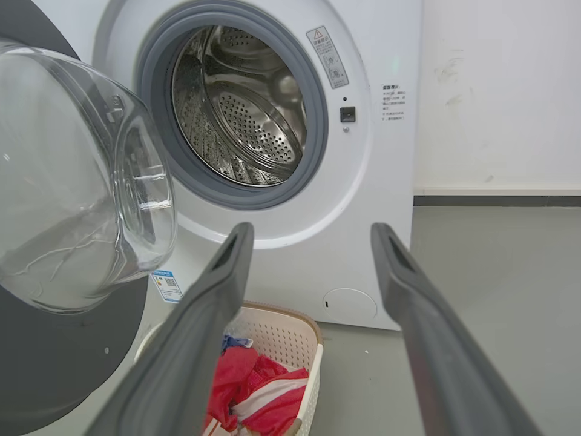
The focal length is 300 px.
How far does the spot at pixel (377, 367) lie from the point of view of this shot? 599 millimetres from the camera.
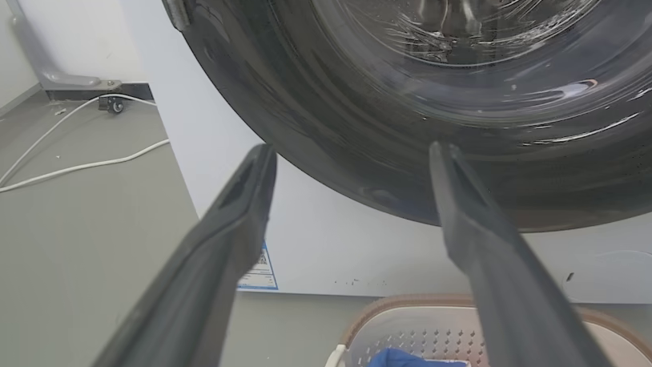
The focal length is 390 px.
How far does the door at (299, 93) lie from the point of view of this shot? 314 millimetres from the camera.
